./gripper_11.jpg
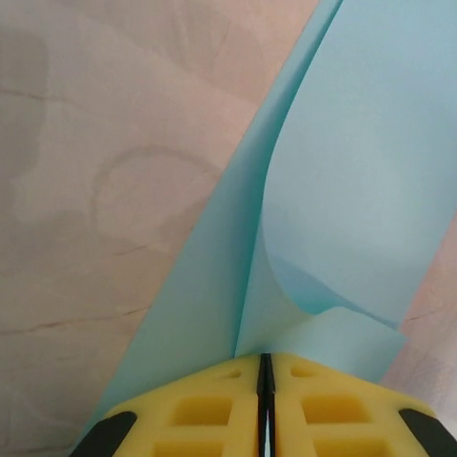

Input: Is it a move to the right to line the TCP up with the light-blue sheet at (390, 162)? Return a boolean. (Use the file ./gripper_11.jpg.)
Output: True
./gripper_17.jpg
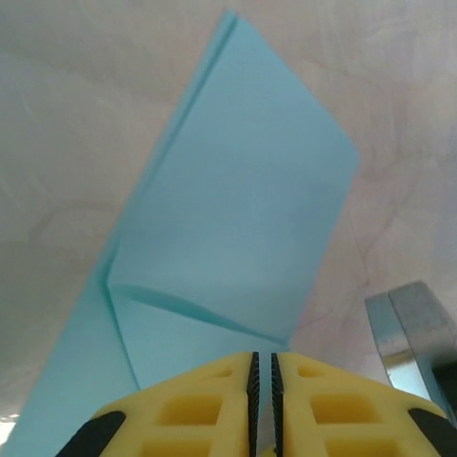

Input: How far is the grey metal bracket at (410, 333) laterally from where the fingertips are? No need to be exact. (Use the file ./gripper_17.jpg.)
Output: 43 mm to the right
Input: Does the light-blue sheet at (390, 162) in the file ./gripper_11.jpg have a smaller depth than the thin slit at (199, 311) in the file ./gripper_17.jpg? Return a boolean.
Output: True
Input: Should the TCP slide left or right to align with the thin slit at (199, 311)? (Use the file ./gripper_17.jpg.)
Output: Left
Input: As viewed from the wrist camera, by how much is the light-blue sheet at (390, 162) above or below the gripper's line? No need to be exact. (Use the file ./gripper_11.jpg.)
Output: 42 mm up
